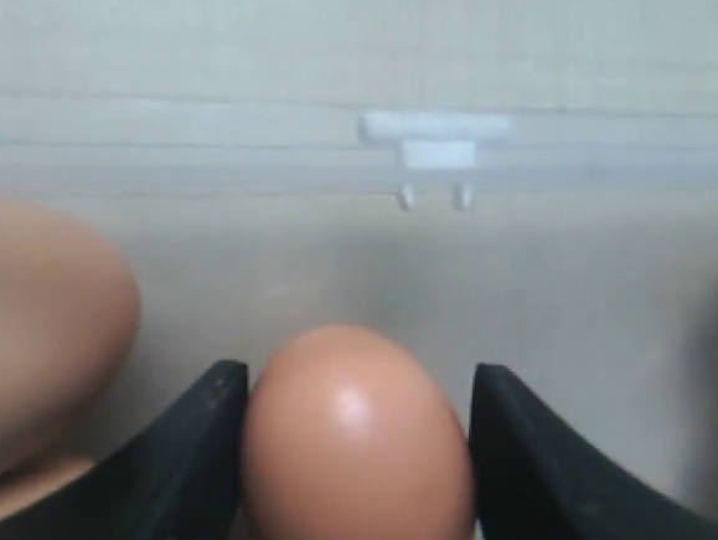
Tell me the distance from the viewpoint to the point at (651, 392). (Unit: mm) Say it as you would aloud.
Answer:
One hundred seventy millimetres.
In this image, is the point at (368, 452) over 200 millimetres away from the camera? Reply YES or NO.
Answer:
NO.
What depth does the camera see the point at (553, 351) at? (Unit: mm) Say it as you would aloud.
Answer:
One hundred fifty-nine millimetres.
